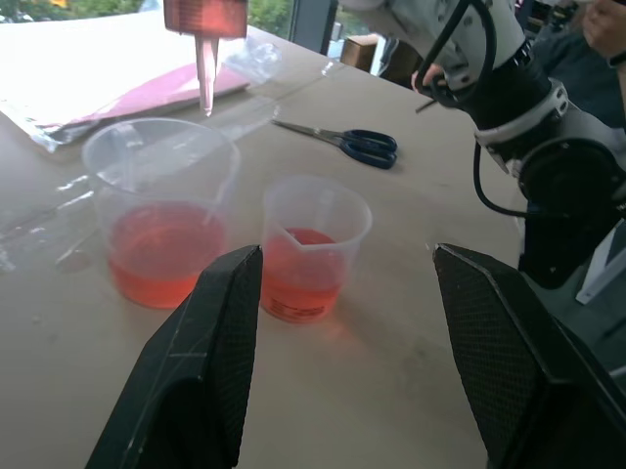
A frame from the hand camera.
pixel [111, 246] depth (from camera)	26.2 centimeters.
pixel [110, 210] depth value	23.6 centimeters.
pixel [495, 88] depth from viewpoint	26.7 centimeters.
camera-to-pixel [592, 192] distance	27.5 centimeters.
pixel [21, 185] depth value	33.3 centimeters.
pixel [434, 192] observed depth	46.0 centimeters.
